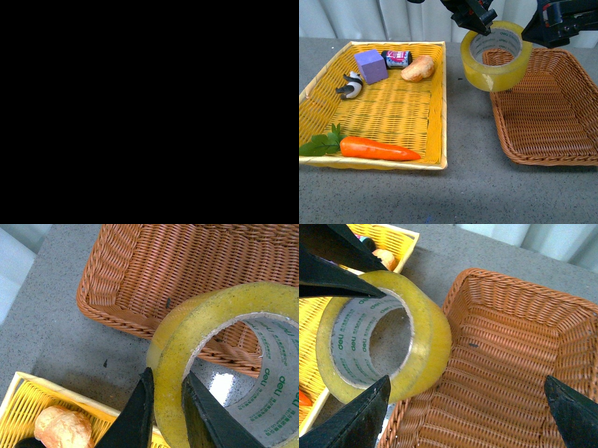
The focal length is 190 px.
Is the basket at (514, 364) inside 10 centimeters of the manipulator's finger tips? (Y/N)
N.
On which side, left or right, of the fingers is the tape at (425, 340)?
left
how far do the fingers have to go forward to get to the tape at (425, 340)
Report lengths in cm. Number only.
3.8
